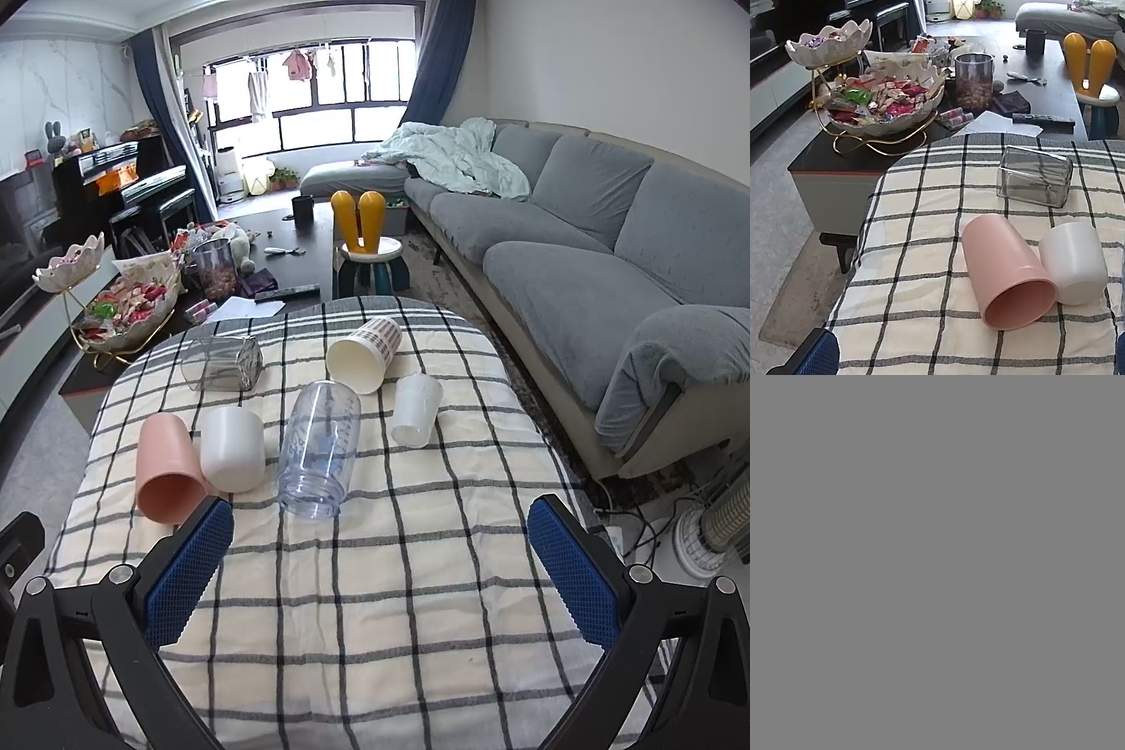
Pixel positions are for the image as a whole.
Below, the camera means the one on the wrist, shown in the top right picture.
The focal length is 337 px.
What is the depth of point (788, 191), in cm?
129.9
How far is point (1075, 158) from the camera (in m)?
0.528
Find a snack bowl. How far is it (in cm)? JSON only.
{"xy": [886, 106], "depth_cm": 68.3}
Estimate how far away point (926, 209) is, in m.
0.448
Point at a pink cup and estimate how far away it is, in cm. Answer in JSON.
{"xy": [1006, 278], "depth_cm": 28.8}
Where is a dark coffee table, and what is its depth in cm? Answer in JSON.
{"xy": [1047, 84], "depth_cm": 101.6}
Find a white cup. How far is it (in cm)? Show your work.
Pixel: (1074, 261)
Endpoints: (1062, 223), (1086, 304)
Span in pixels = √((1086 - 1062)² + (304 - 223)²) = 84 px
True span ≈ 8.7 cm
Distance from the camera = focal length · true span / span in pixels = 337 · 8.7 / 84 = 34.9 cm
